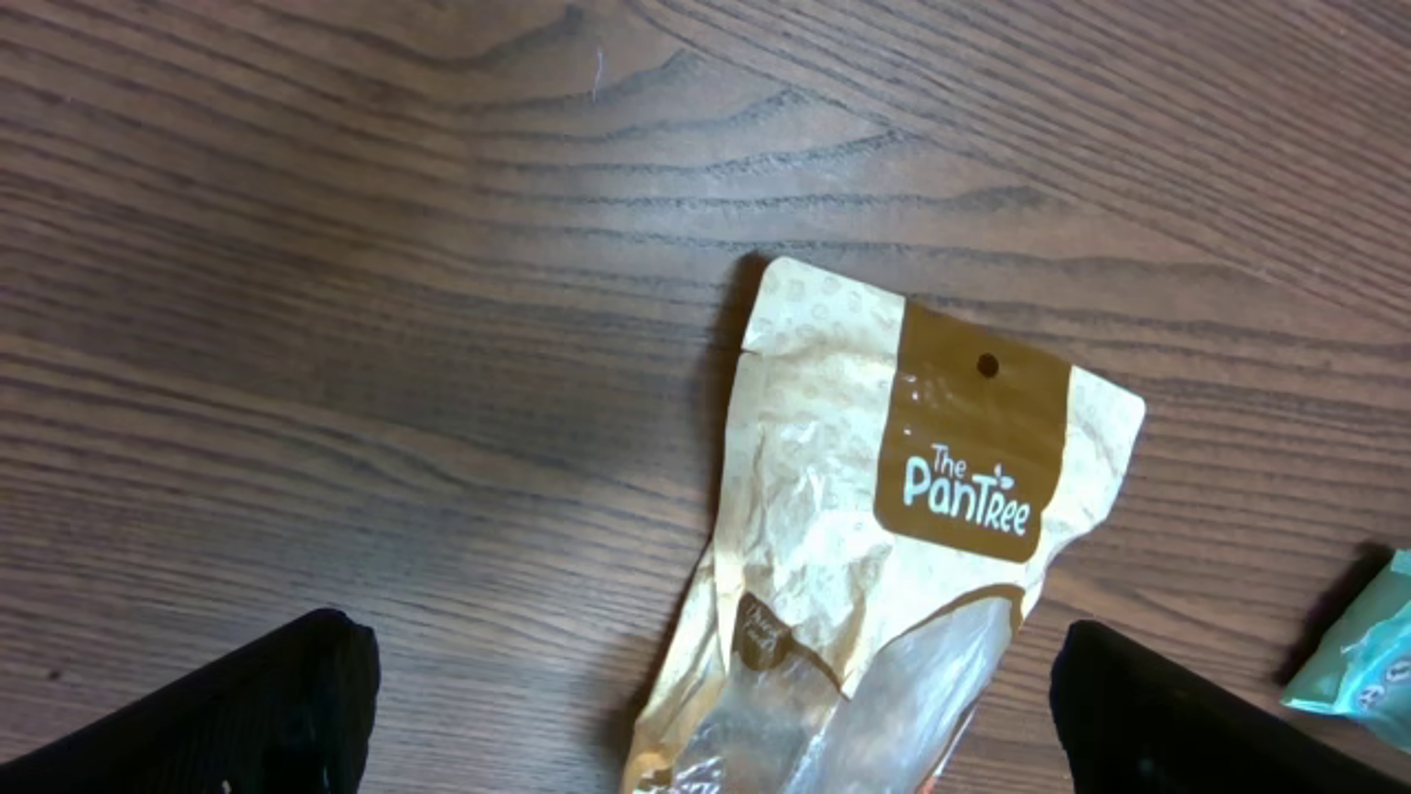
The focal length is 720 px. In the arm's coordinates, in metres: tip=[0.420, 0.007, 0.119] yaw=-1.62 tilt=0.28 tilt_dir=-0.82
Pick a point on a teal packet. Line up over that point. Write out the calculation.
Teal packet: at (1350, 682)
Going straight down, the gripper lands at: (621, 406)
Gap right in the image ≈ 0.293 m
Gap up in the image ≈ -0.127 m
Image right, in the arm's axes = (cos(yaw), sin(yaw)) = (cos(-1.62), sin(-1.62)) = (-0.049, -0.999)
Image up, in the arm's axes = (-sin(yaw), cos(yaw)) = (0.999, -0.049)
Move = gap right × image right + gap up × image up = 0.293 × (-0.049, -0.999) + (-0.127) × (0.999, -0.049) = (-0.141, -0.286) m
Target = tip + move = (0.420, 0.007) + (-0.141, -0.286) = (0.279, -0.279) m
Distance to move = √((-0.141)² + (-0.286)²) = 0.319 m
Lined up already (within 0.02 m)? 0.319 ≥ 0.02, so no
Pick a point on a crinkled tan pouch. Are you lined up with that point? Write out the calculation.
Crinkled tan pouch: at (929, 444)
Going straight down, the gripper lands at: (621, 406)
Gap right in the image ≈ 0.084 m
Gap up in the image ≈ -0.007 m
Image right, in the arm's axes = (cos(yaw), sin(yaw)) = (cos(-1.62), sin(-1.62)) = (-0.049, -0.999)
Image up, in the arm's axes = (-sin(yaw), cos(yaw)) = (0.999, -0.049)
Move = gap right × image right + gap up × image up = 0.084 × (-0.049, -0.999) + (-0.007) × (0.999, -0.049) = (-0.011, -0.084) m
Target = tip + move = (0.420, 0.007) + (-0.011, -0.084) = (0.409, -0.077) m
Distance to move = √((-0.011)² + (-0.084)²) = 0.085 m
Lined up (within 0.02 m)? 0.085 ≥ 0.02, so no
